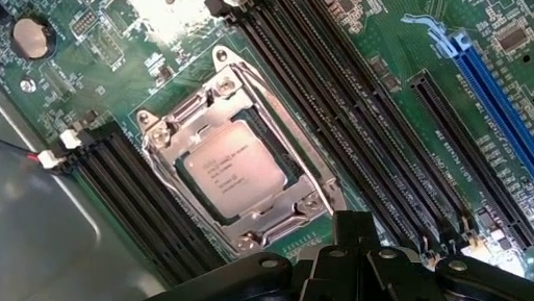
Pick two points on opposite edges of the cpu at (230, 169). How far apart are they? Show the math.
Physical size ≈ 4.2 cm
Endpoints: (204, 138), (258, 203)
Apparent size = √((258 - 204)² + (203 - 138)²) = 85 px
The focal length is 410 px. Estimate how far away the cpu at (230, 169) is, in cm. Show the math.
Depth = focal length × physical size / apparent size = 410 × 4.2 / 85 = 20.3 cm
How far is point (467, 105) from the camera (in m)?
0.175
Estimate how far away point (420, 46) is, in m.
0.173
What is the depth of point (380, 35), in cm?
17.5
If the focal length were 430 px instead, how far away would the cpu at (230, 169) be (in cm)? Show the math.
Depth = focal length × physical size / apparent size = 430 × 4.2 / 85 = 21.2 cm
